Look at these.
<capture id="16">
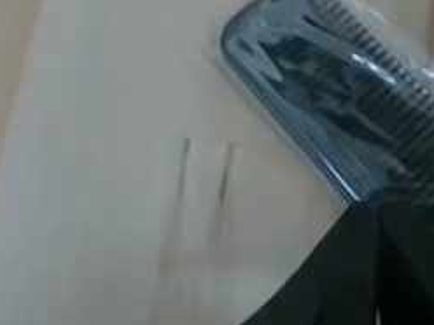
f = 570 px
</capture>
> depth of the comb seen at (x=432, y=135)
The depth is 11.8 cm.
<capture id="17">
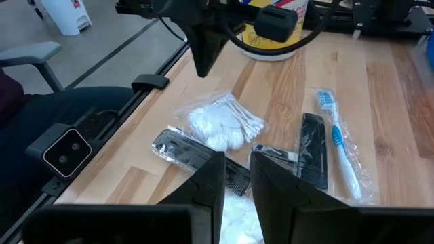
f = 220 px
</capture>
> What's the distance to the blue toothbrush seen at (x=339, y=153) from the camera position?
Approximately 24.4 cm.
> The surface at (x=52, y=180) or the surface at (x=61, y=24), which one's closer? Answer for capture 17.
Pretty sure it's the surface at (x=52, y=180).
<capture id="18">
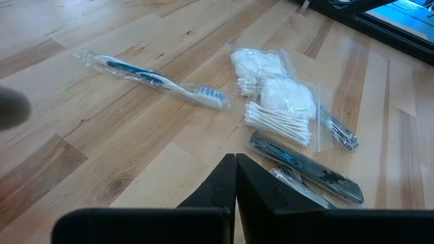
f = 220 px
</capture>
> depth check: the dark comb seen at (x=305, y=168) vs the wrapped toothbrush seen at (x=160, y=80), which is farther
The wrapped toothbrush, it's more distant.
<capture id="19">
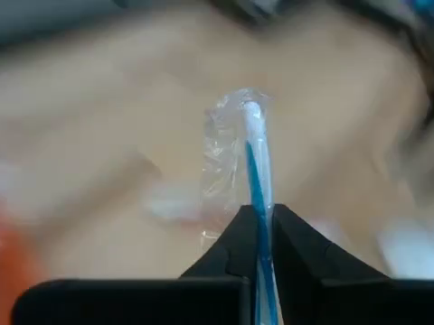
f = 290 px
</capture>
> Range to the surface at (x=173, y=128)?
Its depth is about 30.5 cm.
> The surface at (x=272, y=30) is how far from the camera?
44.1 cm from the camera.
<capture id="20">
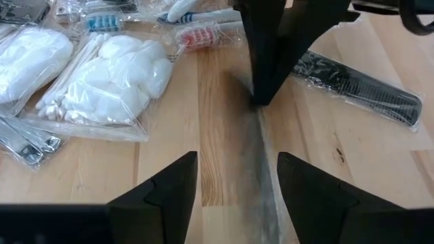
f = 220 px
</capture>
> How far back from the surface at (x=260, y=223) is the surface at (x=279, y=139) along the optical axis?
Just about 2.5 cm.
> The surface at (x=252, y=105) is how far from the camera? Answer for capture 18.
25.2 cm.
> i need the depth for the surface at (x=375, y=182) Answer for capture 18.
The camera is 24.4 cm from the surface at (x=375, y=182).
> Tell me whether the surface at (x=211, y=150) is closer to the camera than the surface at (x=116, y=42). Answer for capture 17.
yes
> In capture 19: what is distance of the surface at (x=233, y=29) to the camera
The depth is 42.8 cm.
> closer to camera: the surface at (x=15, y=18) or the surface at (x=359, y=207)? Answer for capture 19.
Closer: the surface at (x=359, y=207)
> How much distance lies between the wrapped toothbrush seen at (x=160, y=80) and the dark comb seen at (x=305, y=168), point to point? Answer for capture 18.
They're about 19.0 cm apart.
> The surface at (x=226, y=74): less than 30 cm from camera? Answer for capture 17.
no
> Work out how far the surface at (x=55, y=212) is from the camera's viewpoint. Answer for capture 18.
About 16.0 cm from the camera.
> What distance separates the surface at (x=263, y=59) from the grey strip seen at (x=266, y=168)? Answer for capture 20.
Somewhere around 8.0 cm.
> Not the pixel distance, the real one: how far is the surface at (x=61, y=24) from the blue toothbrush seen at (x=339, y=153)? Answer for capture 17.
That's roughly 287.8 cm.
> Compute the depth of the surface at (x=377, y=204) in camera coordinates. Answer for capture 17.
Estimated at 21.0 cm.
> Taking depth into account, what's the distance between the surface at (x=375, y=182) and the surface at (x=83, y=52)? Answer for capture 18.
I get 37.4 cm.
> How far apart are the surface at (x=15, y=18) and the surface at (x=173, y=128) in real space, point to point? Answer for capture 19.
My estimate is 22.5 cm.
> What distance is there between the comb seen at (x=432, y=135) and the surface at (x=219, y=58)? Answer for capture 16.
About 5.3 cm, straight-line.
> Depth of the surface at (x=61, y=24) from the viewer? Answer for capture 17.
Maybe 226.5 cm.
